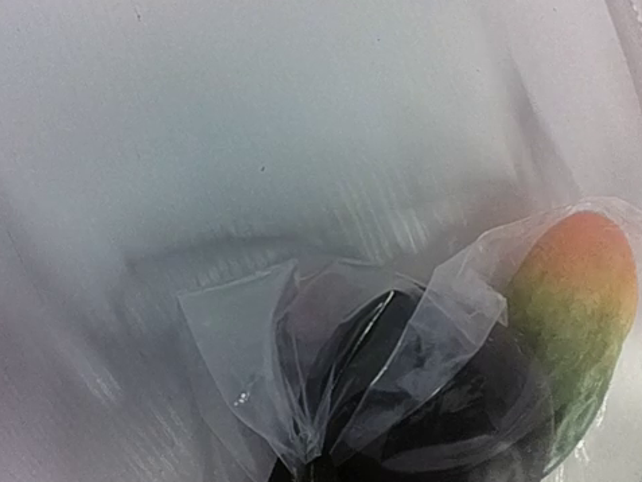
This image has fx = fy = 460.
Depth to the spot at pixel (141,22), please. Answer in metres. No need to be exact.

approximately 0.12 m

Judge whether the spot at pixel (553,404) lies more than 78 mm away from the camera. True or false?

true

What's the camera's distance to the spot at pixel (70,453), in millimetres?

approximately 116 mm

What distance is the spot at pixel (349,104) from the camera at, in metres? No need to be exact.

approximately 0.15 m

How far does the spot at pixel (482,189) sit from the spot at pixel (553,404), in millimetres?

approximately 92 mm

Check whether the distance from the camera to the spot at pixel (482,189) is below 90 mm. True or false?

false

